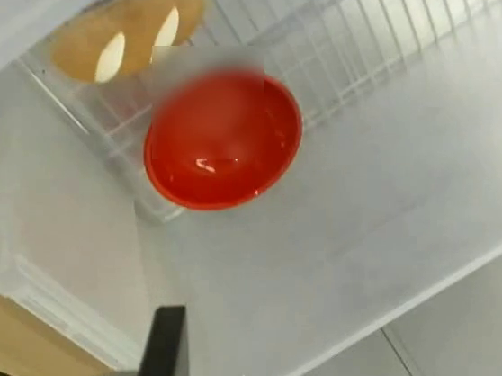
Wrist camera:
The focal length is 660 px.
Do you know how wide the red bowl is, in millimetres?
159 mm
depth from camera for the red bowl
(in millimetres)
682 mm
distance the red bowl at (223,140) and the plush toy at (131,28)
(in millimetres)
178 mm
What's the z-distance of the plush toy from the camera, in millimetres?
529 mm
